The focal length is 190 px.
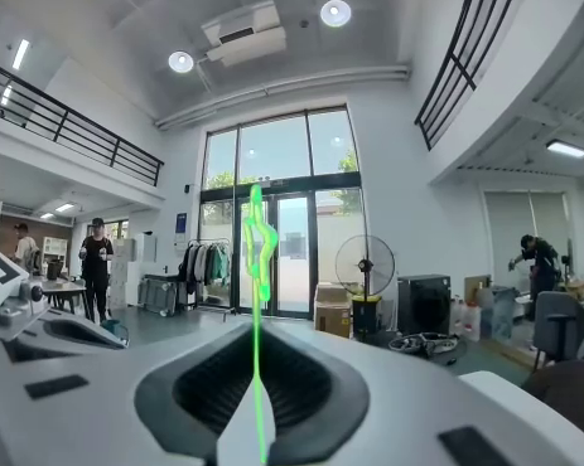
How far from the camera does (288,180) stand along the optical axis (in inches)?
154.13

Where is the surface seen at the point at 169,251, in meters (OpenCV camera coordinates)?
(-2.864, 0.457, 3.884)

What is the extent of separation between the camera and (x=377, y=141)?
355.6 cm

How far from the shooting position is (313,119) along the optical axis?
4.114m

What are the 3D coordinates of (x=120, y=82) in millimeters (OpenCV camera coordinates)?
(-3870, -3636, 2588)

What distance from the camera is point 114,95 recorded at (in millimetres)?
2608

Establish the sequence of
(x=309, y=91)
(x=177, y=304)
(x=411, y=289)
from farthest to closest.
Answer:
(x=309, y=91) > (x=177, y=304) > (x=411, y=289)

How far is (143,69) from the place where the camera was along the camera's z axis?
2.904 metres

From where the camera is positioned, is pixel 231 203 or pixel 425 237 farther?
pixel 231 203

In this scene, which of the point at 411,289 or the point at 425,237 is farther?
the point at 425,237

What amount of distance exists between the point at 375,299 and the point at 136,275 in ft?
15.998

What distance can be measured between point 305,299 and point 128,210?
5379mm

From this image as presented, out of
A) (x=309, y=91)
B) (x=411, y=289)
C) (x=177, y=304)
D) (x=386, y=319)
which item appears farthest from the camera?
(x=309, y=91)

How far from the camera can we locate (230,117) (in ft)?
13.544

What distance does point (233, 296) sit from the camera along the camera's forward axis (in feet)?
12.420

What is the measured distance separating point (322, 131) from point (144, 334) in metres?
5.189

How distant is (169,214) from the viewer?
13.215 ft

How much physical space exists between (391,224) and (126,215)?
668.1 centimetres

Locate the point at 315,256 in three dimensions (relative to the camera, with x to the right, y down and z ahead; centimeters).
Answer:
(45.7, 44.1, 362.4)

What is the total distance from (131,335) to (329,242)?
3.708 metres

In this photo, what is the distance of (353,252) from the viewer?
2.841 meters

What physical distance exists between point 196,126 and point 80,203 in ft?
13.575

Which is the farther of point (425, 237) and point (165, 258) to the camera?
point (165, 258)
